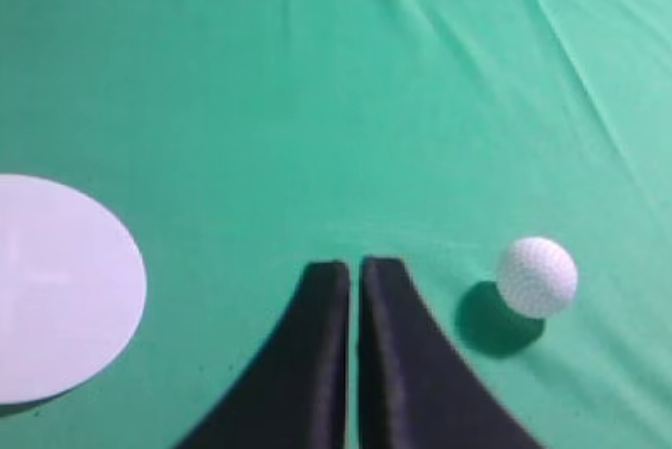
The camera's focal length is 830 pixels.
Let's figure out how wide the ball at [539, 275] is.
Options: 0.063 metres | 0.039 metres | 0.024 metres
0.039 metres
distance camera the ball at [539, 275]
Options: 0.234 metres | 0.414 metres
0.414 metres
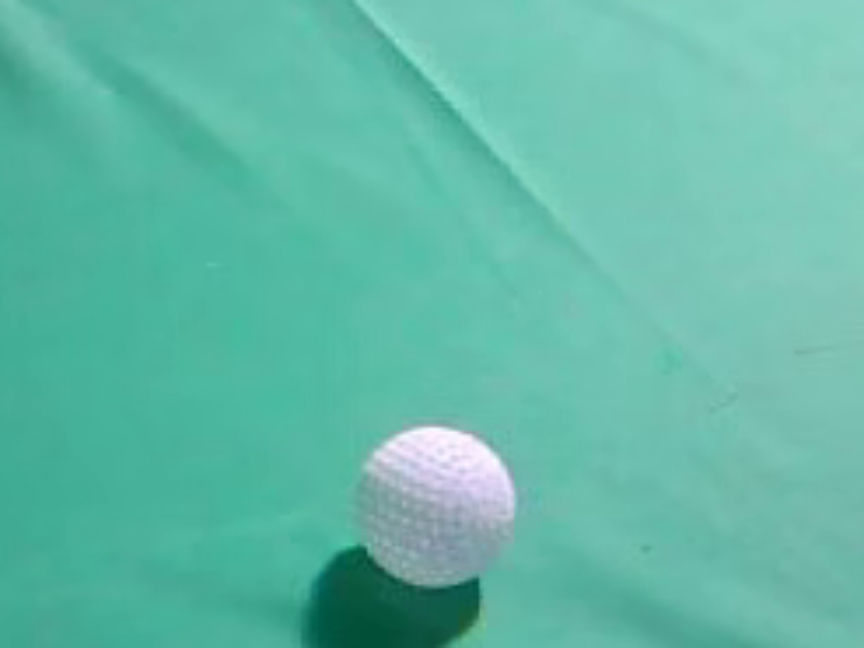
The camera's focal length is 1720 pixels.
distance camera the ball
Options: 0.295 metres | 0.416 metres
0.416 metres
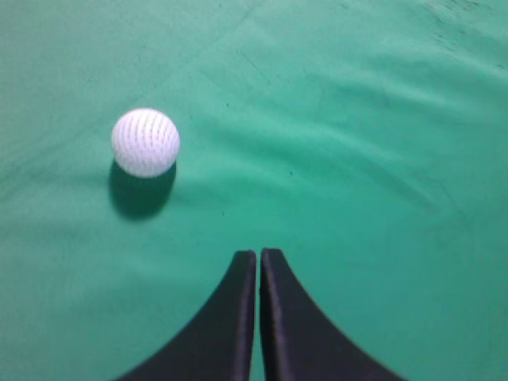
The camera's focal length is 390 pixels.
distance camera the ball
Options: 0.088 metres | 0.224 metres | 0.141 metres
0.224 metres
